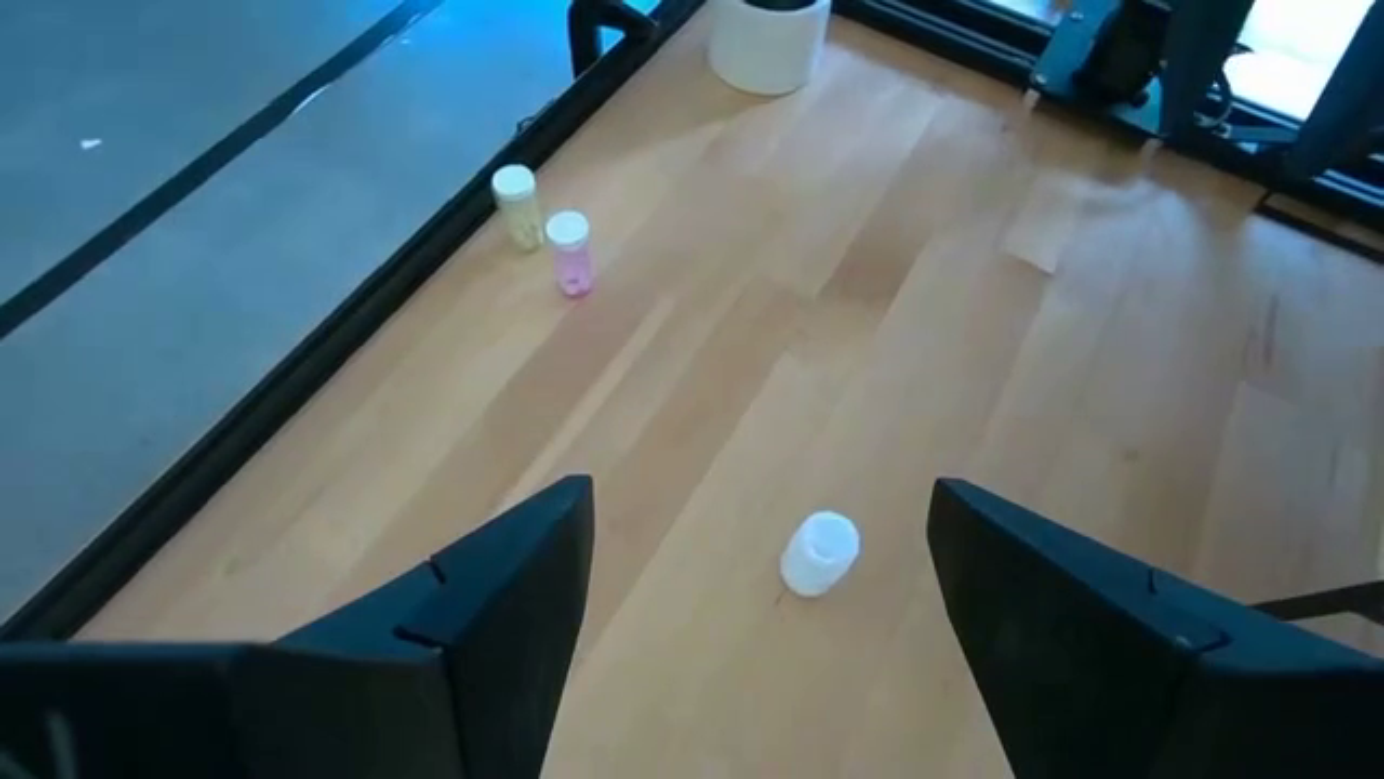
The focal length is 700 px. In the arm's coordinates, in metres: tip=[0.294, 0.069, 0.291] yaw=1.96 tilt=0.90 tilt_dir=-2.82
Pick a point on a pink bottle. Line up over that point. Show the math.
Pink bottle: pixel (569, 230)
Going straight down, the gripper lands at: (670, 733)
Gap right in the picture ≈ -0.073 m
Gap up in the picture ≈ 0.281 m
Picture right, in the arm's axes = (cos(yaw), sin(yaw)) = (cos(1.96), sin(1.96)) = (-0.379, 0.925)
Picture up, in the arm's axes = (-sin(yaw), cos(yaw)) = (-0.925, -0.379)
Move = gap right · picture right + gap up · picture up = -0.073 · (-0.379, 0.925) + 0.281 · (-0.925, -0.379) = (-0.232, -0.174) m
Goal = tip + move = (0.294, 0.069) + (-0.232, -0.174) = (0.062, -0.105) m
Distance to move = √((-0.232)² + (-0.174)²) = 0.290 m
Lined up before the move (within 0.02 m)? 0.290 ≥ 0.02, so no
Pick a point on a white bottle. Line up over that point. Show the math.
White bottle: pixel (824, 544)
Going straight down, the gripper lands at: (670, 733)
Gap right in the picture ≈ 0.073 m
Gap up in the picture ≈ 0.081 m
Picture right, in the arm's axes = (cos(yaw), sin(yaw)) = (cos(1.96), sin(1.96)) = (-0.379, 0.925)
Picture up, in the arm's axes = (-sin(yaw), cos(yaw)) = (-0.925, -0.379)
Move = gap right · picture right + gap up · picture up = 0.073 · (-0.379, 0.925) + 0.081 · (-0.925, -0.379) = (-0.103, 0.037) m
Goal = tip + move = (0.294, 0.069) + (-0.103, 0.037) = (0.191, 0.106) m
Distance to move = √((-0.103)² + 0.037²) = 0.109 m
Lined up before the move (within 0.02 m)? 0.109 ≥ 0.02, so no
